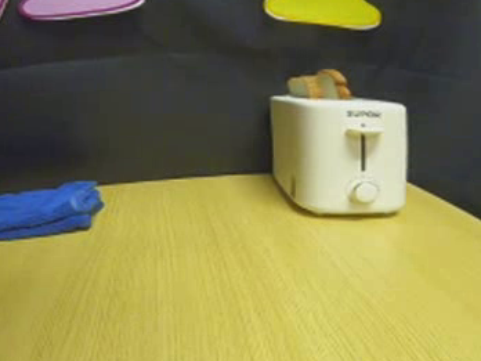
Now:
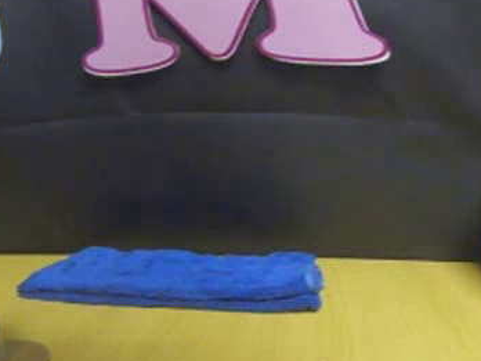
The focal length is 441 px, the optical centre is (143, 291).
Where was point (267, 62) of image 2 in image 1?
[30, 23]
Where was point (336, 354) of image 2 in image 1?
[99, 266]
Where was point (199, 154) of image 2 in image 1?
out of view
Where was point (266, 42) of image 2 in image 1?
[27, 5]
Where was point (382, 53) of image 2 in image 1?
out of view
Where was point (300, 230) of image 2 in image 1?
[88, 162]
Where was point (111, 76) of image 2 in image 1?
out of view
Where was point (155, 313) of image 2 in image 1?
out of view
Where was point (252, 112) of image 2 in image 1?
[22, 67]
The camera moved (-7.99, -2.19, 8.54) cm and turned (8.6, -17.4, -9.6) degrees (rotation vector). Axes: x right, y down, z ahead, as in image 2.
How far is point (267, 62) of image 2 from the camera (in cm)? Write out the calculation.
In image 1: (30, 23)
Lens distortion: too large to triangulate
Estimated depth ≈ 45.6 cm
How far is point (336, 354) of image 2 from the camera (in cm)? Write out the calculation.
In image 1: (99, 266)
Lens distortion: too large to triangulate
Estimated depth ≈ 33.3 cm
